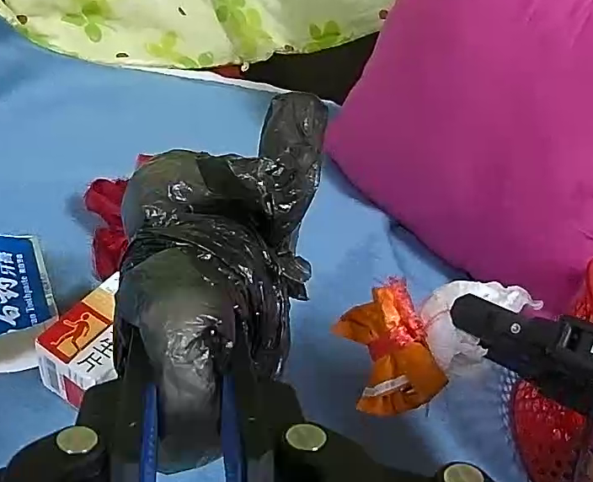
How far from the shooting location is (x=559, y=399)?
0.285 m

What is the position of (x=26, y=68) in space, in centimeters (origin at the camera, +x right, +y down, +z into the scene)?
(-34.2, -22.4, 57.5)

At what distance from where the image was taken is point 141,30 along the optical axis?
784mm

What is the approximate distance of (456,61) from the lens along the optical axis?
1.628 ft

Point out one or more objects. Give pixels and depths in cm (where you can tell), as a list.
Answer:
- red-and-white carton [80, 345]: 26.5 cm
- blue toothpaste box [4, 302]: 27.4 cm
- magenta pillow [518, 100]: 46.3 cm
- crumpled black plastic bag [206, 269]
- orange wrapper [392, 353]: 28.7 cm

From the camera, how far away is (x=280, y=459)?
0.250 feet

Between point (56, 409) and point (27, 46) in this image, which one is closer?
point (56, 409)

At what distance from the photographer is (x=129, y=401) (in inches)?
3.35

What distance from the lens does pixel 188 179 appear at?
0.460ft

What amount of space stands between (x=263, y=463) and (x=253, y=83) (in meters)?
0.859

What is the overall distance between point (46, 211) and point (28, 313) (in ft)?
0.495

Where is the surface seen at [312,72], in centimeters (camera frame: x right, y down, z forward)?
(3.6, -30.8, 92.3)

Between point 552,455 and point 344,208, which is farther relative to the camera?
point 344,208

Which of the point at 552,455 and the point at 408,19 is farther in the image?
the point at 408,19

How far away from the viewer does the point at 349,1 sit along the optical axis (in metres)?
0.796

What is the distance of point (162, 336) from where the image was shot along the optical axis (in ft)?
0.326

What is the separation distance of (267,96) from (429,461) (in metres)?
0.605

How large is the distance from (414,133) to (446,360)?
320 millimetres
